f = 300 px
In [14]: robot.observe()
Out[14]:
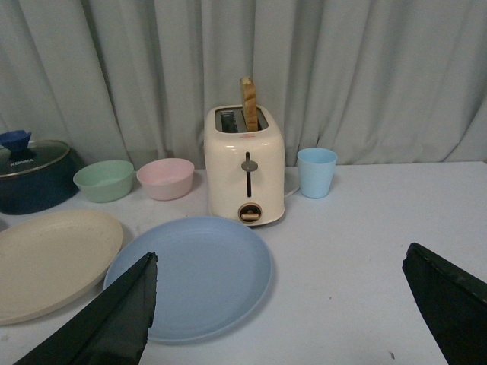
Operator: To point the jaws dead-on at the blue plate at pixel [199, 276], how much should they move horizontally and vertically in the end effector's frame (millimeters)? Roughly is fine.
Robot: In the wrist camera view, aligning the jaws with the blue plate at pixel [199, 276] takes a move of 72 millimetres left and 258 millimetres down.
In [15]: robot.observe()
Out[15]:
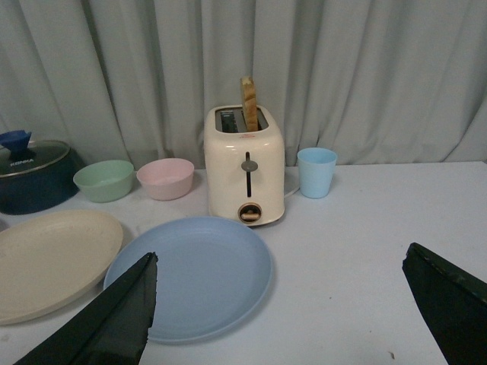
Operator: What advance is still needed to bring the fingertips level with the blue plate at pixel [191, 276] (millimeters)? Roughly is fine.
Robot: Only counting the approach direction, the blue plate at pixel [191, 276] is forward of the fingertip plane by 233 millimetres.
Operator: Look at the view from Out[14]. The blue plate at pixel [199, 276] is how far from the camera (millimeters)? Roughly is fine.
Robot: As far as I can tell, the blue plate at pixel [199, 276] is 432 millimetres from the camera.
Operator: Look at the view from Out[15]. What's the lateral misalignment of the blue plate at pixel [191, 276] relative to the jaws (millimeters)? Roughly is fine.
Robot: The arm's lateral step to align the jaws with the blue plate at pixel [191, 276] is 84 millimetres left.
